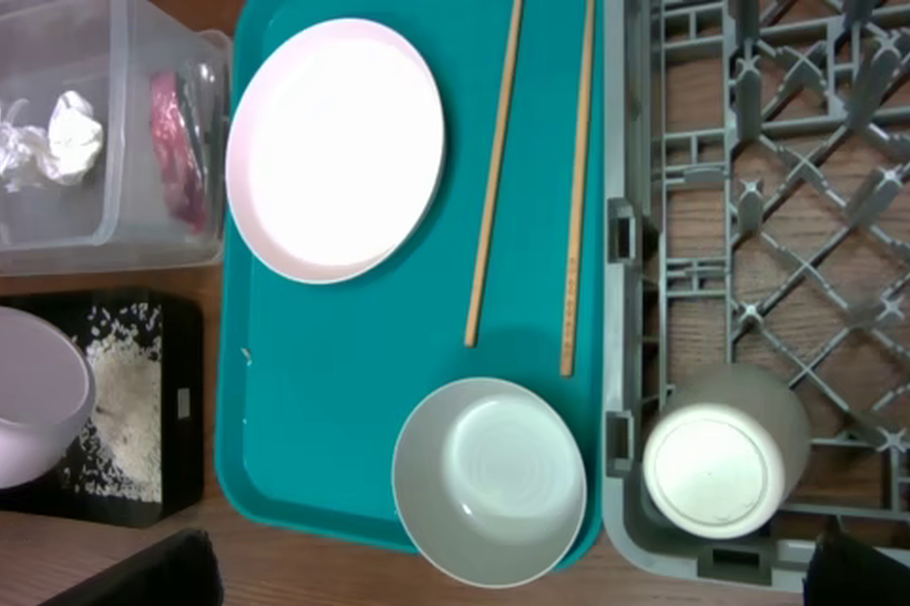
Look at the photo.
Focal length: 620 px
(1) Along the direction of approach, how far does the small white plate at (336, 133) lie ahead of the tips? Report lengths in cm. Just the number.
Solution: 39.3
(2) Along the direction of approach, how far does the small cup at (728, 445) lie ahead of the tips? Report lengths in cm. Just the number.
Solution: 12.9
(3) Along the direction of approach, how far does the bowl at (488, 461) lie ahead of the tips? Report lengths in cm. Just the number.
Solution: 25.2
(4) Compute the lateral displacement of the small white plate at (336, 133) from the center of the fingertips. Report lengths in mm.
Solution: left: 129
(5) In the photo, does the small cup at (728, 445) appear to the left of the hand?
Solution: no
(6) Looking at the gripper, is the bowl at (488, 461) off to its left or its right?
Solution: left
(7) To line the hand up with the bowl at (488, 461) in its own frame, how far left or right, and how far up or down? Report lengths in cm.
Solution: left: 1.6, down: 16.3
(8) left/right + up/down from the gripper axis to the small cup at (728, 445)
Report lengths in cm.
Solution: right: 8.4, down: 6.7
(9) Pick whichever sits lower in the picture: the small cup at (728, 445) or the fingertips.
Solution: the fingertips
